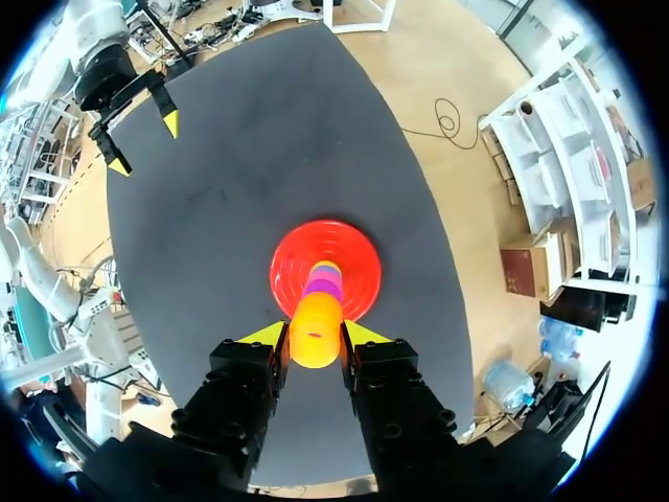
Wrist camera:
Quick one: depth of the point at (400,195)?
34.2 cm
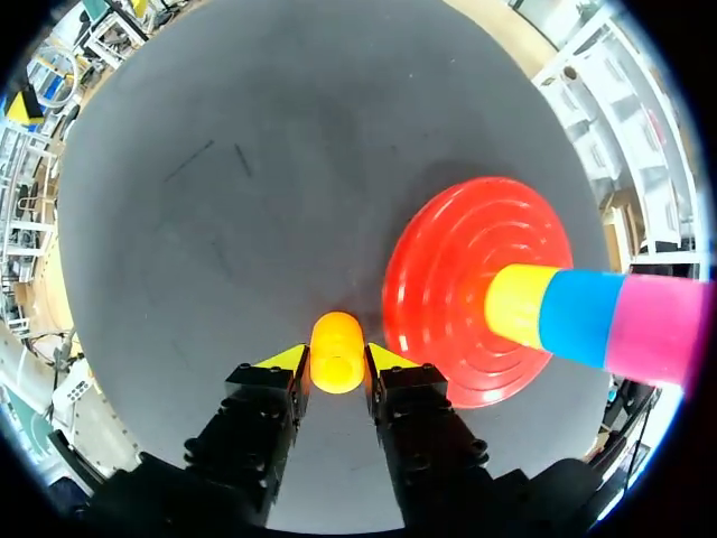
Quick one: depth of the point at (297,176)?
14.9 cm
